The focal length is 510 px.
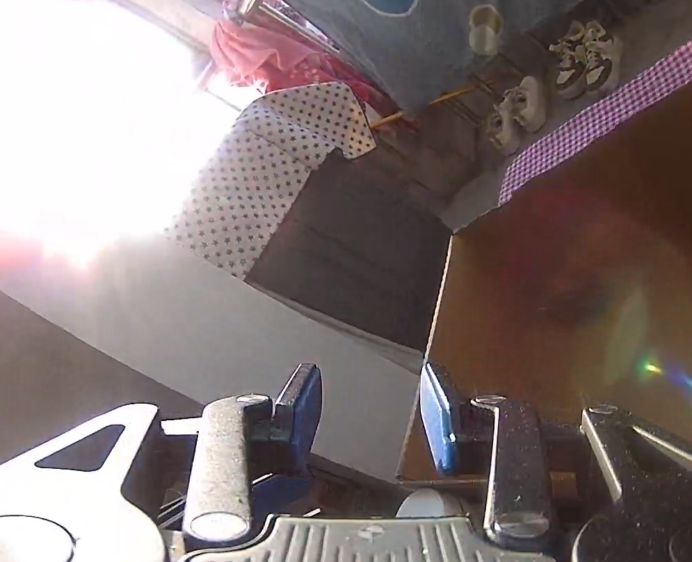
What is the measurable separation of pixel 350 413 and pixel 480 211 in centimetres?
78.5

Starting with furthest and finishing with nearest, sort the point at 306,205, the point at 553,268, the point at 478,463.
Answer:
the point at 306,205, the point at 553,268, the point at 478,463

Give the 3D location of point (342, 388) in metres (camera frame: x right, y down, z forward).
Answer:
(-0.009, 0.240, 1.145)

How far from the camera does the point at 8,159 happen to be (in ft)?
3.132

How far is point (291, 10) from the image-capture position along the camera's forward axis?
1.666m

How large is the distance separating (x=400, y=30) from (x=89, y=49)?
4.143 feet

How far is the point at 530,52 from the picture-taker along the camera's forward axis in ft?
4.993

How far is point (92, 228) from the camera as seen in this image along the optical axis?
96.6cm

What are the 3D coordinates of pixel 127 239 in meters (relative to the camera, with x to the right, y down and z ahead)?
(-0.448, -0.081, 0.999)

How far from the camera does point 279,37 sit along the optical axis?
5.729 feet

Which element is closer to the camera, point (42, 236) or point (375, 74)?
point (42, 236)

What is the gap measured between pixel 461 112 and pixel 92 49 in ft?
4.920

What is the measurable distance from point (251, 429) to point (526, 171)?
537 millimetres

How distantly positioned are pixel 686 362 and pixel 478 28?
1.467 metres

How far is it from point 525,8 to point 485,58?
243 mm

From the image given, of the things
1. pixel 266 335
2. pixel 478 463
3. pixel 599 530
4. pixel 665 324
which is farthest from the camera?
pixel 266 335

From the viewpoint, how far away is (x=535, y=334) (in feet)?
1.357

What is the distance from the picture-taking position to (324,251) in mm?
1295

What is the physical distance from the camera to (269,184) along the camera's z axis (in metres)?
1.245

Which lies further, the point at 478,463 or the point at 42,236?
the point at 42,236

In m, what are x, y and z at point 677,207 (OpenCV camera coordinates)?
(0.228, -0.049, 0.304)

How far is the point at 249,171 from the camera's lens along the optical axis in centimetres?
123.8
